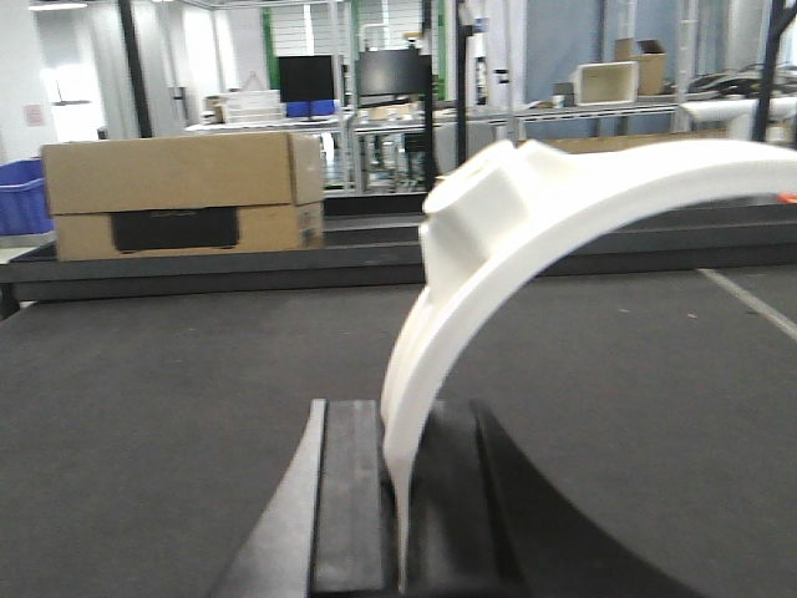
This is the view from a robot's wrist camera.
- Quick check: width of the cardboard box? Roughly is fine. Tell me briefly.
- It measures about 9 inches.
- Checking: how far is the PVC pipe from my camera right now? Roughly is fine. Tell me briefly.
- Close to 3 inches.
